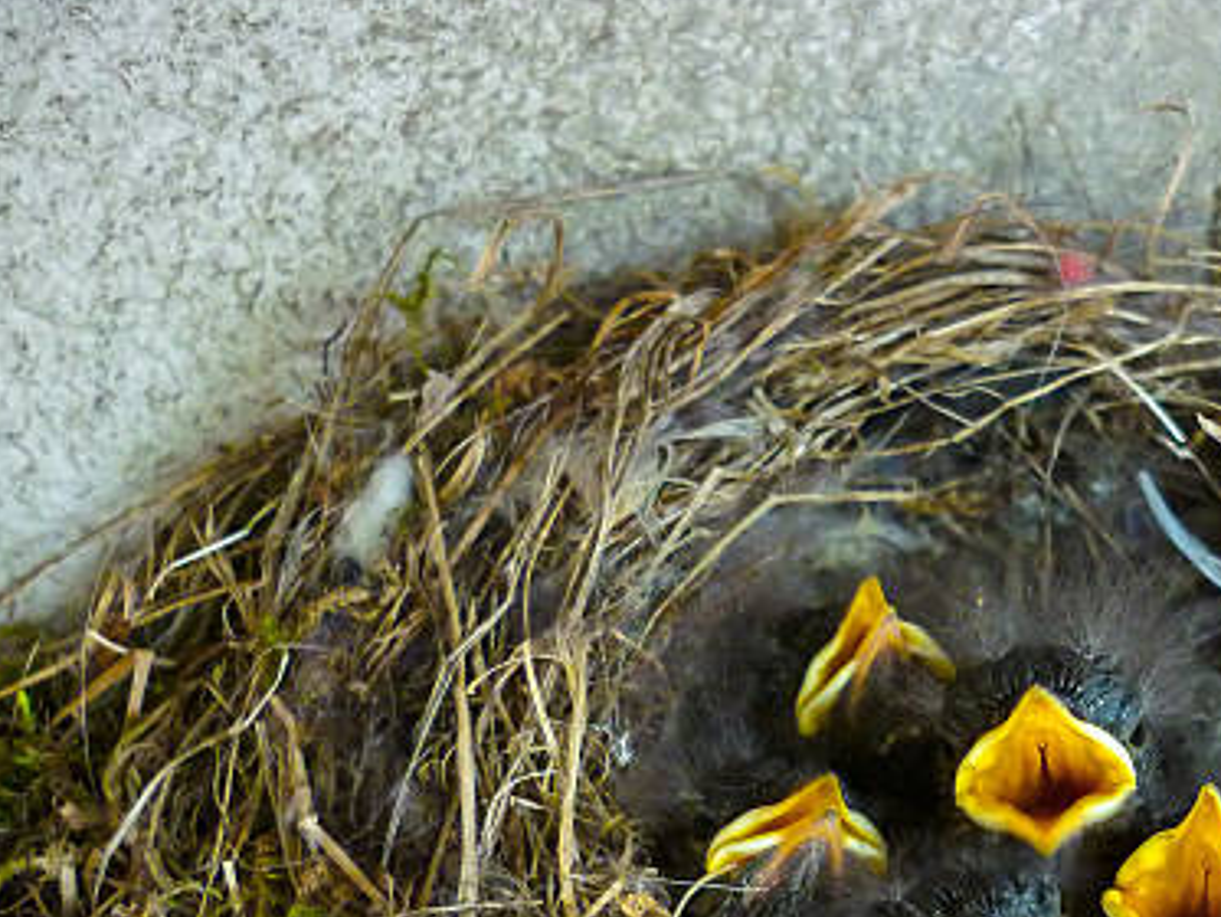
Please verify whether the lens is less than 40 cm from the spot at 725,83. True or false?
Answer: True
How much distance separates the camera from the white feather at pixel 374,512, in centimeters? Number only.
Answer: 26.9
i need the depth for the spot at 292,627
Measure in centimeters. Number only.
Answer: 26.5
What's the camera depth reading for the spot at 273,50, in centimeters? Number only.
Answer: 26.3
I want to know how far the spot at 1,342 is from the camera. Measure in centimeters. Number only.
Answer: 26.6
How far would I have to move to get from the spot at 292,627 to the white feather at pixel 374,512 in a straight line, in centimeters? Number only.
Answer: 1.4
